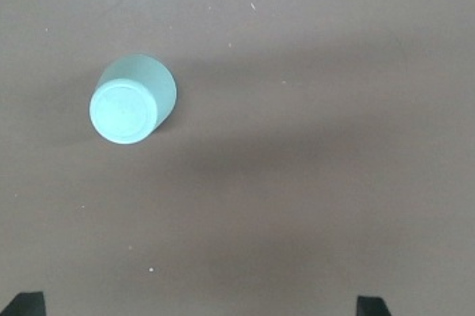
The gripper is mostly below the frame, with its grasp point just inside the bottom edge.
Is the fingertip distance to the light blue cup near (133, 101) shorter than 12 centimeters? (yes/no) no
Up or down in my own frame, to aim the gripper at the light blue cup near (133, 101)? up
